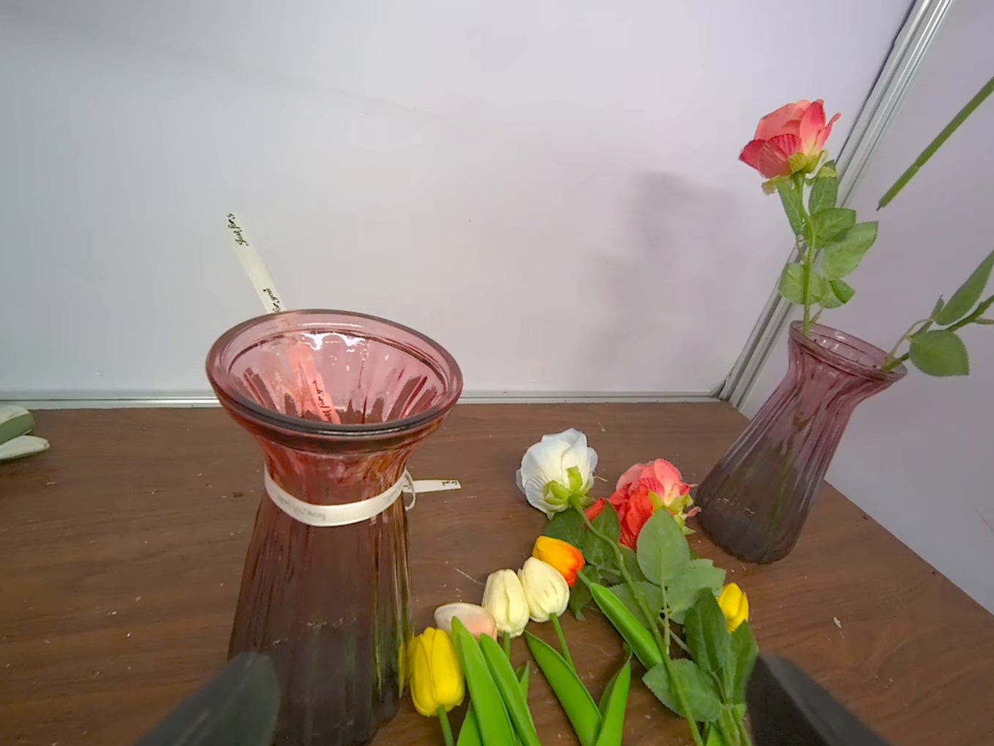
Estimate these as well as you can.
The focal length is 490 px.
**What is the depth gap between the gripper fingertips and the plain vase at (335, 386), along the approach direction only? Tell me briefly.**
Approx. 0.143 m.

**sideways offset the plain vase at (335, 386) vs gripper
Tell me briefly.**
Approximately 0.079 m to the left.

